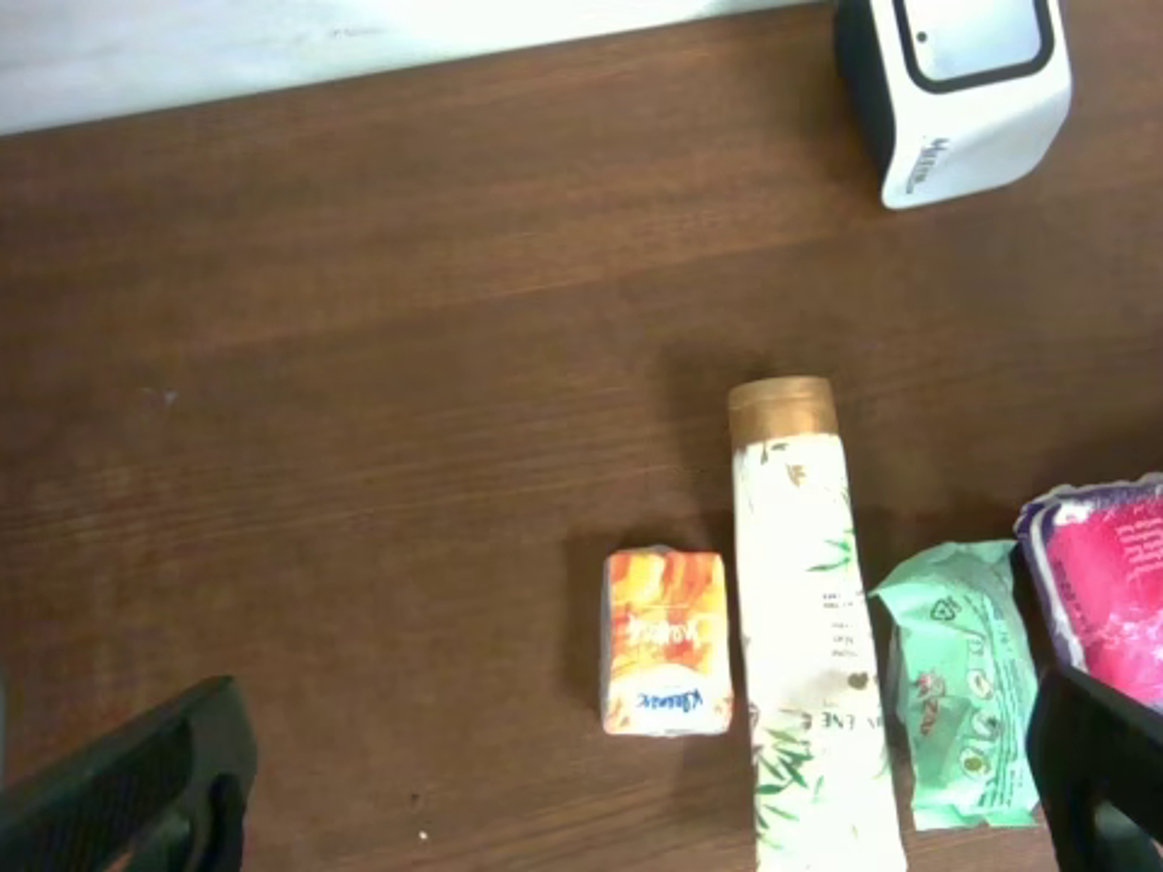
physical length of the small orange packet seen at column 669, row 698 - 8 cm
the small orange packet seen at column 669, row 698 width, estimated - 5 cm
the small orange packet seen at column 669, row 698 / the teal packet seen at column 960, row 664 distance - 12 cm
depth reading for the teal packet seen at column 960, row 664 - 31 cm
